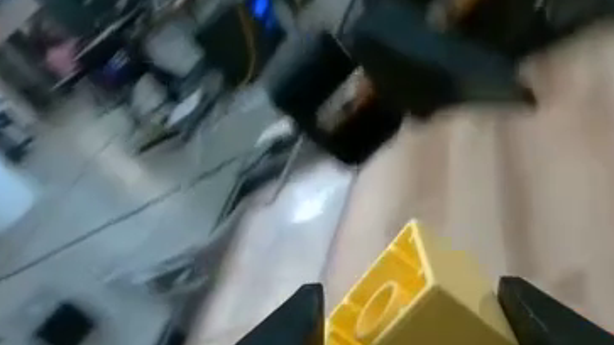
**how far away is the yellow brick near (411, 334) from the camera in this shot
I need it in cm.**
That's 8.4 centimetres.

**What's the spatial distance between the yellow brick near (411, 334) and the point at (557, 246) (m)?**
0.279 metres or so.

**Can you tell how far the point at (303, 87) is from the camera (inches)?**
Maybe 9.2 inches.

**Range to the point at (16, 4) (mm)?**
4819 millimetres from the camera.

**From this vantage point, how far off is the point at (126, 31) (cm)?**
421.9 centimetres.

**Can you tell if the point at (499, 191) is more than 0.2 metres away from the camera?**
yes

